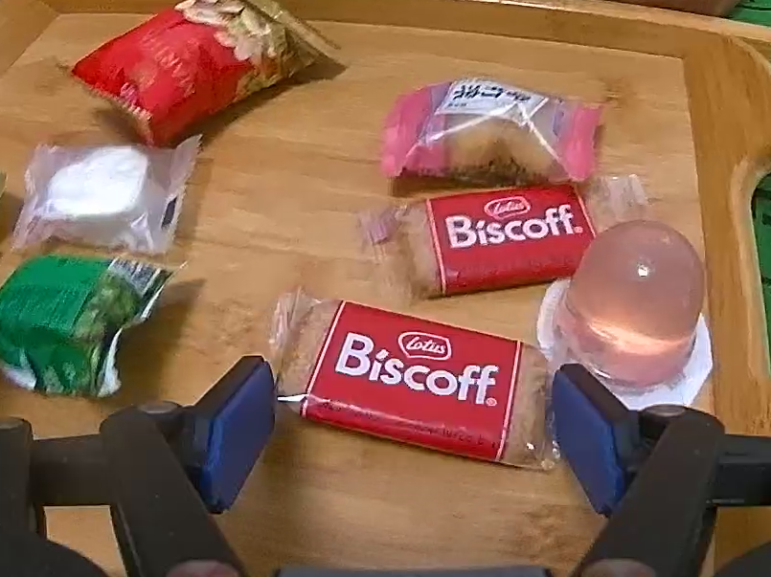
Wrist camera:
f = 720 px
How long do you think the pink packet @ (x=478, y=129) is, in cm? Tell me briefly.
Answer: Around 6.6 cm, longest side.
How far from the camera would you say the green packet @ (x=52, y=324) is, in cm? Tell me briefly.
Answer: It's roughly 15.8 cm from the lens.
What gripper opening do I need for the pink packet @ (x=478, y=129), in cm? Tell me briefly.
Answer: Roughly 3.1 cm.
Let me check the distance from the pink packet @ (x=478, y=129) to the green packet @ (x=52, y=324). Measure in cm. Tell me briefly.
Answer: It's about 13.1 cm.
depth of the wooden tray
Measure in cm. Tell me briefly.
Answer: Approximately 24.2 cm.
